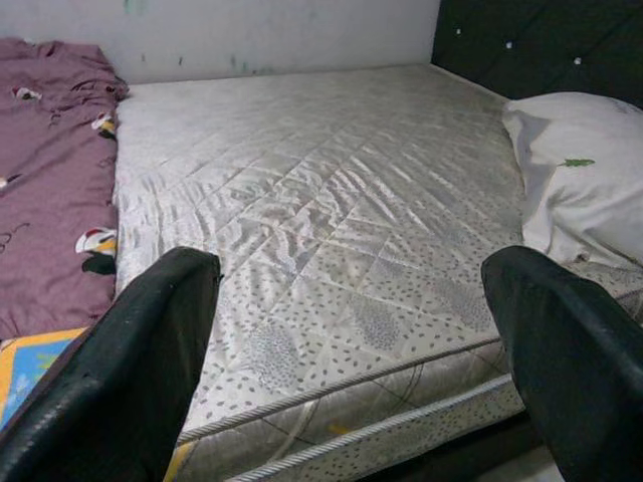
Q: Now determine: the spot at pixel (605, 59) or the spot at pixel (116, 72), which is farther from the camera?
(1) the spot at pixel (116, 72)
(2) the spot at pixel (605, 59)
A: 1
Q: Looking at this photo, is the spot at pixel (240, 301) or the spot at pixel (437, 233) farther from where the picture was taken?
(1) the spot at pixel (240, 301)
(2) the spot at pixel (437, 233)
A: 2
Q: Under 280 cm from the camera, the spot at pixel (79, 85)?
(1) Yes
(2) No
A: 1
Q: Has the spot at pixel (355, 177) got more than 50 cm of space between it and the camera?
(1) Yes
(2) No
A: 1
